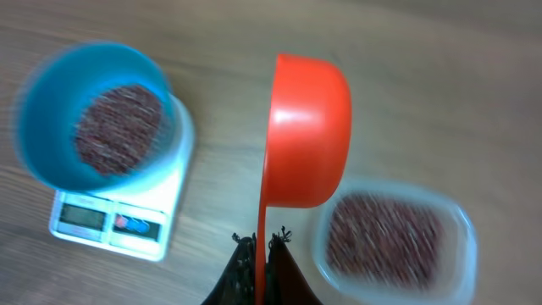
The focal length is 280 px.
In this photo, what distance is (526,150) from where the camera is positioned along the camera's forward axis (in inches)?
14.24

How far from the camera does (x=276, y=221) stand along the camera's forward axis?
35.7cm

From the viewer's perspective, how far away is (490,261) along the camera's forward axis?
33.6 centimetres

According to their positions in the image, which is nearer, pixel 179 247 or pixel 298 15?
pixel 179 247

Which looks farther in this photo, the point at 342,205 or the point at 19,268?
the point at 19,268

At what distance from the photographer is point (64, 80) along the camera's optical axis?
12.53 inches

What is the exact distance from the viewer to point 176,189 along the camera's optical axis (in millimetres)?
351

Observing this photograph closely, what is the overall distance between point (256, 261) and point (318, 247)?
0.854 ft

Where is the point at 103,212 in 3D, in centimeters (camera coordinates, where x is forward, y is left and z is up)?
(34.9, 21.1, -7.8)

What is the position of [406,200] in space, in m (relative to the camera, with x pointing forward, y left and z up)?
(0.326, -0.163, -0.059)

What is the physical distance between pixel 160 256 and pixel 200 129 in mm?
173

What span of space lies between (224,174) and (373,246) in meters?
0.205

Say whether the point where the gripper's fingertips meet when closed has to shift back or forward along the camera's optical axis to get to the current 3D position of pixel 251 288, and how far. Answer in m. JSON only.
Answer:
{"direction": "back", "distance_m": 0.034}

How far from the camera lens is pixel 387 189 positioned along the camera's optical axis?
1.100 ft

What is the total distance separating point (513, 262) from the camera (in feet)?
1.100

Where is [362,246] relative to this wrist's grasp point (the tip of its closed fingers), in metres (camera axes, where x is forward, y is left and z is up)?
(0.221, -0.107, -0.075)

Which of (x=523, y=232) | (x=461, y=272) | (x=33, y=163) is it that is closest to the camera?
(x=33, y=163)

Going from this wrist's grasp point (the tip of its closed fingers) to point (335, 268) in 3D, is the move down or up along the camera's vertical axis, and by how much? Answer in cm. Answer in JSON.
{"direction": "down", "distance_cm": 9.7}

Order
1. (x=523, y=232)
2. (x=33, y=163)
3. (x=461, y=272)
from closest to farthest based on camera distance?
(x=33, y=163)
(x=461, y=272)
(x=523, y=232)

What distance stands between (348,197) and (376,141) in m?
0.099

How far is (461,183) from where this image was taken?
357 millimetres

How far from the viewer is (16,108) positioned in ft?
1.333

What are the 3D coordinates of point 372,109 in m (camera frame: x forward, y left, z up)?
(0.383, -0.144, 0.058)

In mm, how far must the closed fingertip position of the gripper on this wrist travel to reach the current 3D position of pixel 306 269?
278

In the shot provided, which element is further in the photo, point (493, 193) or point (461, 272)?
point (493, 193)

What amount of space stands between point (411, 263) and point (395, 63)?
10.55 inches

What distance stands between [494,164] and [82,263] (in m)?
0.558
